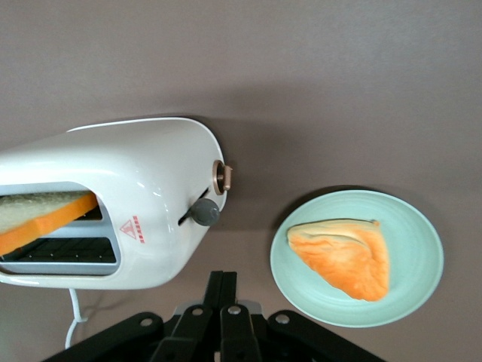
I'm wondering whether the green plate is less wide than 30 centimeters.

yes

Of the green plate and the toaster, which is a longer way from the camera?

green plate

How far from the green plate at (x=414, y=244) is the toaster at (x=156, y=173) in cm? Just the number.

30.8

